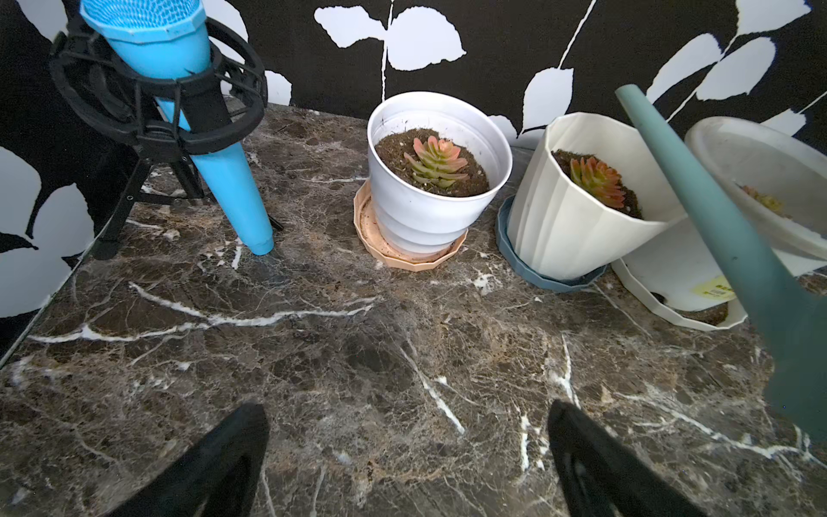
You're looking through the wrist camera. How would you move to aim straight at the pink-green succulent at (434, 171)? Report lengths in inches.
Right 1.0 inches / up 1.1 inches.
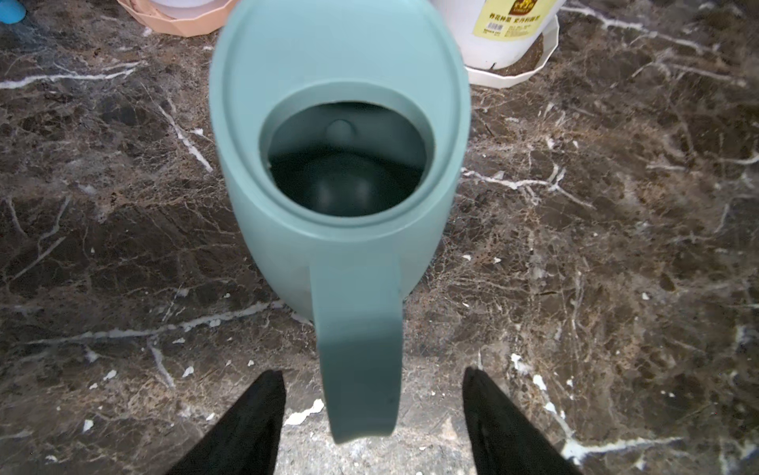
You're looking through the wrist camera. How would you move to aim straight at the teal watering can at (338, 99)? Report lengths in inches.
Left 0.4 inches / up 3.3 inches.
